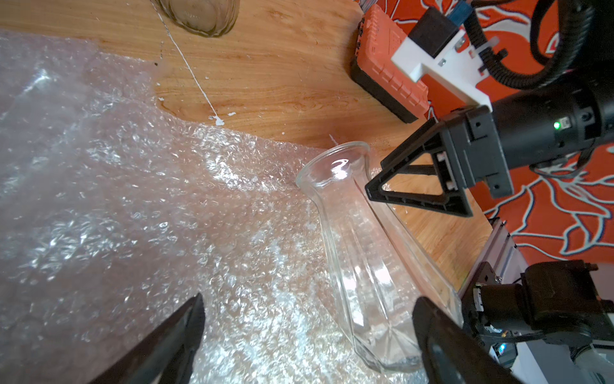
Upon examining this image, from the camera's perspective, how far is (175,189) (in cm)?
19.4

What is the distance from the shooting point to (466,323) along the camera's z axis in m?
0.334

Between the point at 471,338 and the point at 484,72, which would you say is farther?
the point at 484,72

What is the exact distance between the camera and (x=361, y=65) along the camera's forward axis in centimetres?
41.8

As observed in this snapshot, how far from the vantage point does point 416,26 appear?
19.6cm

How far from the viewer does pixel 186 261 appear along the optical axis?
0.585ft

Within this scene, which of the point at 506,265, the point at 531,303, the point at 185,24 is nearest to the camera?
the point at 185,24

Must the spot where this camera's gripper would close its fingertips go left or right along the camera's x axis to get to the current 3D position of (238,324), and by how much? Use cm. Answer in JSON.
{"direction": "left", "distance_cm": 6.1}

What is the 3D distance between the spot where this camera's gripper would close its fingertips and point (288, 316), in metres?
0.129

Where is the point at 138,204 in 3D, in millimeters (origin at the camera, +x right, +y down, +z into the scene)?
(-140, 14, 176)

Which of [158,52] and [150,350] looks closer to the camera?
[150,350]

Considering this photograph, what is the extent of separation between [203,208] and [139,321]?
88 mm

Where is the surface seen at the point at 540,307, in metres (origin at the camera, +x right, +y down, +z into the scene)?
(0.315, 0.156, 0.293)

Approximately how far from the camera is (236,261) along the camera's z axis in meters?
0.199

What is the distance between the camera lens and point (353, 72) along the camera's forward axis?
436mm

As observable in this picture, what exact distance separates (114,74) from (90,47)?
0.88 inches

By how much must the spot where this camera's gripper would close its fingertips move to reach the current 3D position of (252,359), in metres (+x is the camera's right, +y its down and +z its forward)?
(-0.047, 0.083, 0.081)

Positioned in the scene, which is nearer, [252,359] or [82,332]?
[82,332]

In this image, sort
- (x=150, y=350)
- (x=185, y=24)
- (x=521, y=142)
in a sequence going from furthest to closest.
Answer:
(x=185, y=24) → (x=521, y=142) → (x=150, y=350)

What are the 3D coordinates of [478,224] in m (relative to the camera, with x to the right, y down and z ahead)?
(0.382, 0.082, 0.490)

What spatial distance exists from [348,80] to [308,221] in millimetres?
310

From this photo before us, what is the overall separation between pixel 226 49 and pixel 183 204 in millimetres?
218

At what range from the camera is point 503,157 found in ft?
0.514

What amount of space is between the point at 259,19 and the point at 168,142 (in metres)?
0.278

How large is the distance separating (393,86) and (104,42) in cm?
43.6

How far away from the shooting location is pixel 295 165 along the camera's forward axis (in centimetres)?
27.9

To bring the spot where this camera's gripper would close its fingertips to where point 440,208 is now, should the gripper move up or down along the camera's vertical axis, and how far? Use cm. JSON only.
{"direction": "up", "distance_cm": 3.3}
